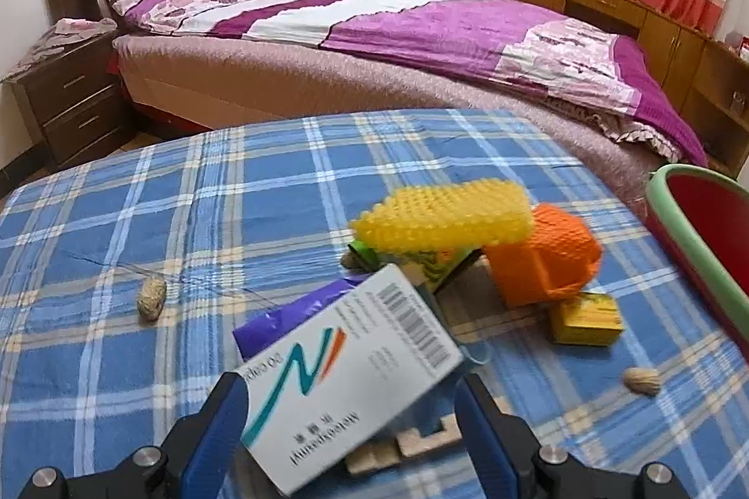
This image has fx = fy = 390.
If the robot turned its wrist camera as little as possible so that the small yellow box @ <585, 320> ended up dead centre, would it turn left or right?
Right.
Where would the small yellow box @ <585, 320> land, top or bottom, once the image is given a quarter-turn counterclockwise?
Top.
